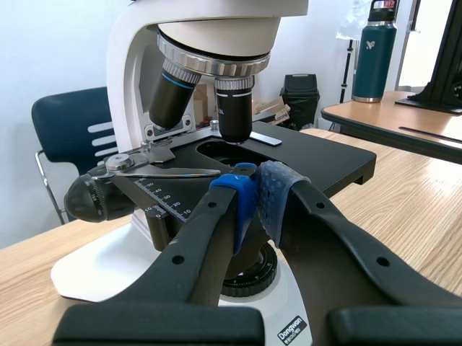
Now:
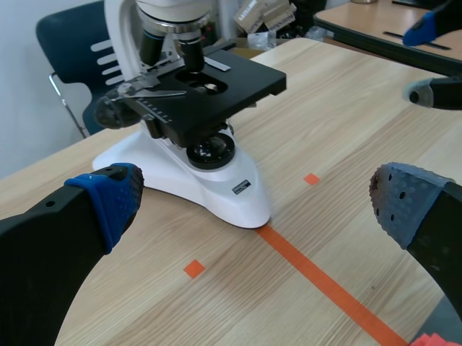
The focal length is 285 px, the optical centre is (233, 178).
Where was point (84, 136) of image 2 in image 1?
[61, 222]
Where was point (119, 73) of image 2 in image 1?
[115, 153]
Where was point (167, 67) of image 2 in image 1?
[185, 138]
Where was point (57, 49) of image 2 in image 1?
[50, 127]
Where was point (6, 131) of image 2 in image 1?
out of view
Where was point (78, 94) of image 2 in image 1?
[63, 175]
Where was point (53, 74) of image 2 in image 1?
[39, 152]
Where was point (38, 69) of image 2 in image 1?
[25, 146]
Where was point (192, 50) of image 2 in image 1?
[237, 107]
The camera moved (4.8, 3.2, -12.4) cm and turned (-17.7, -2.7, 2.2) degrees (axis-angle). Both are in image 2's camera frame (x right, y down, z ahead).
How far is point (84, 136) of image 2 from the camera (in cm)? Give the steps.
In image 1: (61, 222)
Lens distortion: small
Without the rotation = (61, 222) rotated by (17.7, 2.7, -2.2) degrees = (79, 139)
Parallax in x = 79 - 84 = -5 px, too small to triangulate
Depth by eye ≈ 123.8 cm
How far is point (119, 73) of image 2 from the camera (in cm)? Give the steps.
In image 1: (115, 153)
Lens distortion: small
Without the rotation = (115, 153) rotated by (17.7, 2.7, -2.2) degrees = (120, 65)
Parallax in y = 65 - 73 = -8 px, too small to triangulate
Depth by eye ≈ 124.8 cm
